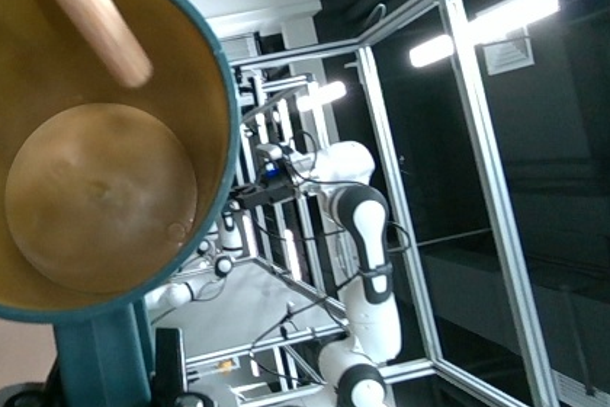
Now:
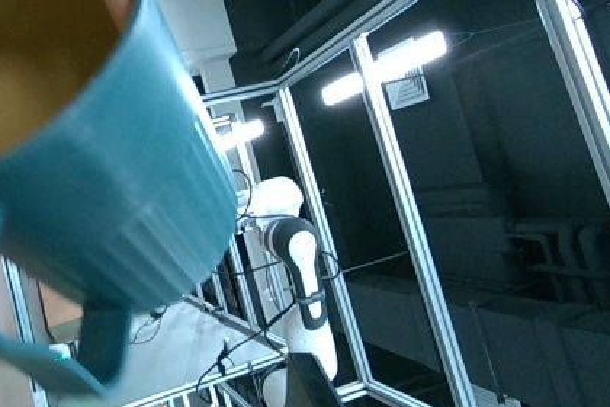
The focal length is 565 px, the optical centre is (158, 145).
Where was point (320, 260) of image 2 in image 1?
[390, 232]
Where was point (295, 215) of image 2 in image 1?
[364, 183]
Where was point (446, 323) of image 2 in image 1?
[529, 306]
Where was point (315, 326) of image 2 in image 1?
[378, 300]
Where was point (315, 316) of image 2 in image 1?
[379, 290]
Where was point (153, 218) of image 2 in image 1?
moved
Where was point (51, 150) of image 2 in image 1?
moved
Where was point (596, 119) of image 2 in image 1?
out of view
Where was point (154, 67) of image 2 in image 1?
moved
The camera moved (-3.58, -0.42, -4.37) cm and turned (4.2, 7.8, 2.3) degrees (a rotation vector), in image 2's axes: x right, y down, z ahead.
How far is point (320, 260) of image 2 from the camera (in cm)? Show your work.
In image 1: (390, 232)
Lens distortion: small
With the camera's turn undone = (390, 232) rotated by (-4.2, -7.8, -2.3) degrees = (311, 262)
Shift in x = 311 - 320 = -9 px, too small to triangulate
Depth by eye ≈ 123.0 cm
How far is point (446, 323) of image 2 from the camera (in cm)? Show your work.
In image 1: (529, 306)
Lens distortion: small
With the camera's turn undone = (529, 306) rotated by (-4.2, -7.8, -2.3) degrees = (440, 325)
Shift in x = 440 - 446 = -6 px, too small to triangulate
Depth by eye ≈ 152.6 cm
